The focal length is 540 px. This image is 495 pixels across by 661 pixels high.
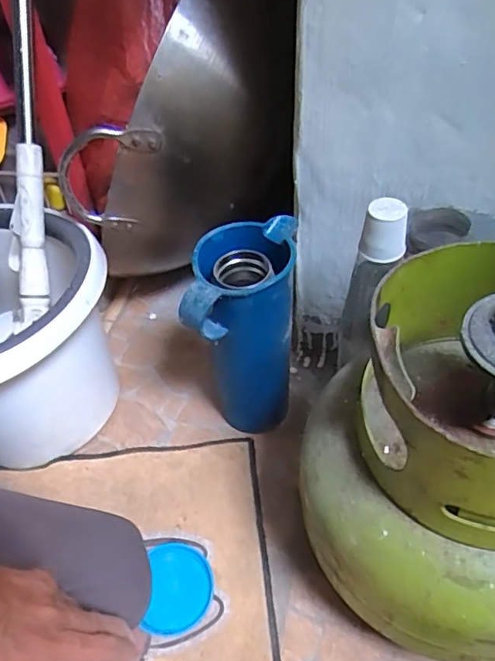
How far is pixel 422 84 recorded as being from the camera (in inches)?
17.42

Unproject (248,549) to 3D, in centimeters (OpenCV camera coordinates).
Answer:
(0.0, 21.8, 52.5)

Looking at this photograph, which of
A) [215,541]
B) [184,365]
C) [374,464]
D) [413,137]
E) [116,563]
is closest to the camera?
[374,464]

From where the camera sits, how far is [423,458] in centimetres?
30.5

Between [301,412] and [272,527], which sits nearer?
[272,527]

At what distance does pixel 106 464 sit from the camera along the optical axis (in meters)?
0.59

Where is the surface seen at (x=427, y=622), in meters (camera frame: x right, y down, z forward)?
(0.118, 0.194, 0.354)

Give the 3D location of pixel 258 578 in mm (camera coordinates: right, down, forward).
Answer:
(10, 238, 506)

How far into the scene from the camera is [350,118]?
0.47 meters

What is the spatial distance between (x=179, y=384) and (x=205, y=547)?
217 millimetres

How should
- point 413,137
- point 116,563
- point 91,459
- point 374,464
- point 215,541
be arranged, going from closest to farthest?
point 374,464 → point 116,563 → point 413,137 → point 215,541 → point 91,459

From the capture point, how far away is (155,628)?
0.47 meters

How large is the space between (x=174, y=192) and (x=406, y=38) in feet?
0.95

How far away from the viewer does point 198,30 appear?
54.8 cm

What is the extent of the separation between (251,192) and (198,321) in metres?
0.26

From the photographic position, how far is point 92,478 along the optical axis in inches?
22.86

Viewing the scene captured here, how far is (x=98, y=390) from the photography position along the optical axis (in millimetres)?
579

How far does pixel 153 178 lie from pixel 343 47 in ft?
0.80

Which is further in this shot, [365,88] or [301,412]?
[301,412]

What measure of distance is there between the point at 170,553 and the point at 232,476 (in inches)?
4.28

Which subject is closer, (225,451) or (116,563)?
(116,563)

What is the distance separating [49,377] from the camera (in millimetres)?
507

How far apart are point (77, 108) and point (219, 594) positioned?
2.054ft
